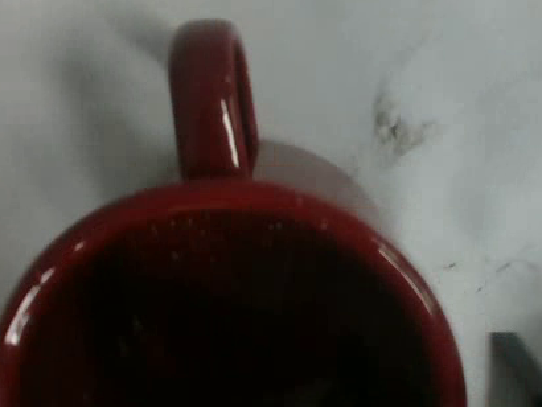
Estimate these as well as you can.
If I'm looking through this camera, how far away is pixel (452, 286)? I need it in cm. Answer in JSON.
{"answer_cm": 24.4}
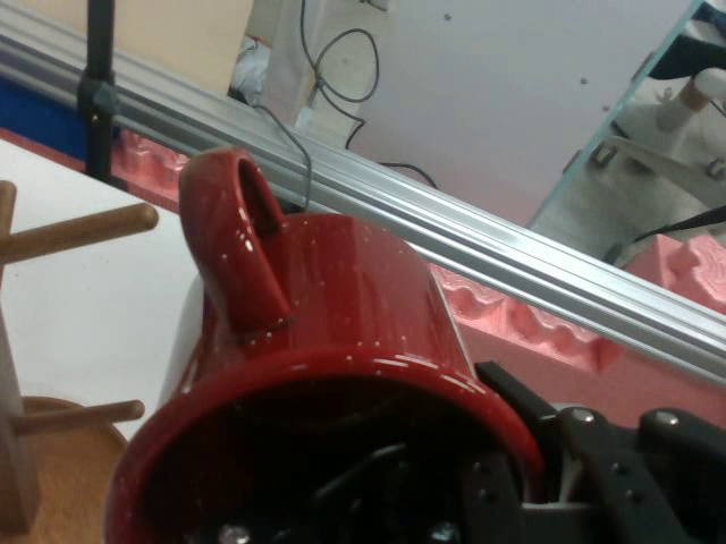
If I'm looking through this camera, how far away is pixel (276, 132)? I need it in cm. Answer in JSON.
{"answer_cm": 77.7}
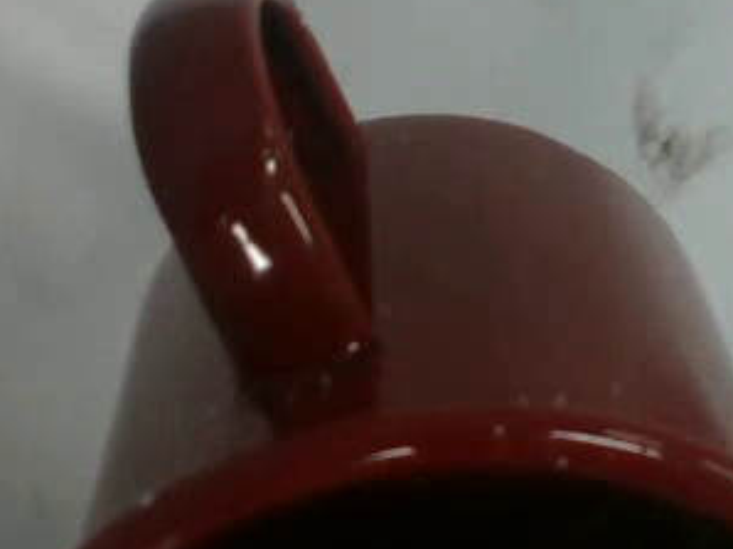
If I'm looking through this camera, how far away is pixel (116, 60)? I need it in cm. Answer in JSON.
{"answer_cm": 31.1}
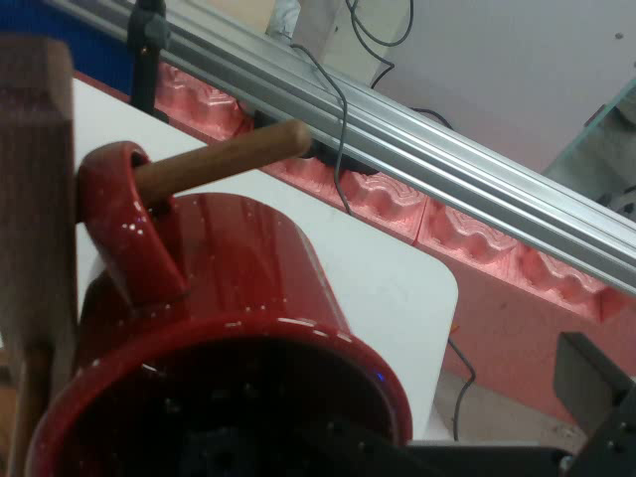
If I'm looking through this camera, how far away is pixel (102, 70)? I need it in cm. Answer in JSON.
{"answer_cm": 80.3}
